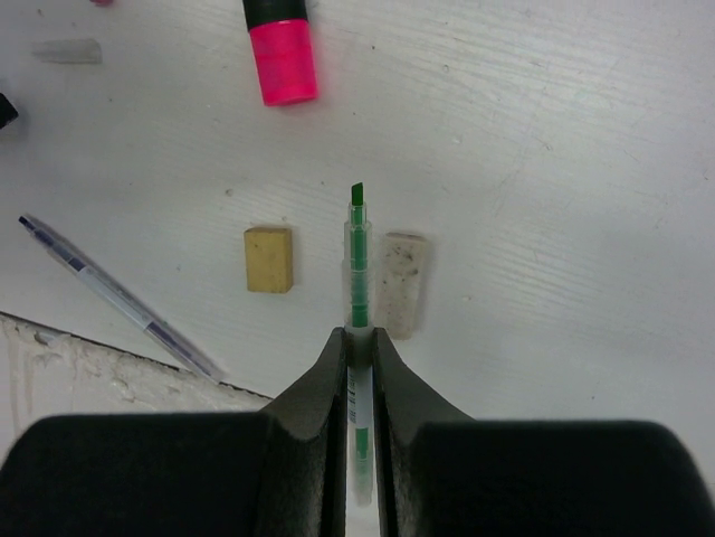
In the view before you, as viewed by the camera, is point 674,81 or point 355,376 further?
point 674,81

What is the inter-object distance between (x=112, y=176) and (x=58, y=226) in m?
0.048

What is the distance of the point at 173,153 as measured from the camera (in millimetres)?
226

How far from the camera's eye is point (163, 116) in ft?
0.725

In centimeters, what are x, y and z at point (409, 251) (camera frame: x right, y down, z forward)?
(2.1, -1.2, 21.9)

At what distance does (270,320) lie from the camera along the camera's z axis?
0.249 meters

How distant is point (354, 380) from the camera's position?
0.142 meters

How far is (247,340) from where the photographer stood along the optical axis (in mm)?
255

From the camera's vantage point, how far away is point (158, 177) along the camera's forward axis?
231 millimetres

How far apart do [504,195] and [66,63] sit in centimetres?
22.8

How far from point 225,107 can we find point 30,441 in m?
0.210

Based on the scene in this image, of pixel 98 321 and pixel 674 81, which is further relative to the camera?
pixel 98 321

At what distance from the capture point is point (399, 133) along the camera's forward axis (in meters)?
0.209

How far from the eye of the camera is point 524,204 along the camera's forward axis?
8.35 inches

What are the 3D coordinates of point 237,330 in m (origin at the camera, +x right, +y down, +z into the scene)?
(-0.074, 0.032, 0.253)

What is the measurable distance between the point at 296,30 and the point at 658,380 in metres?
0.249

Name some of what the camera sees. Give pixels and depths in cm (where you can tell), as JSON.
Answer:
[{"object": "tan eraser", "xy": [269, 260], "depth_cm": 22.5}, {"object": "green highlighter", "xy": [358, 251]}, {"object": "grey eraser", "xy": [400, 285], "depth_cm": 22.7}]
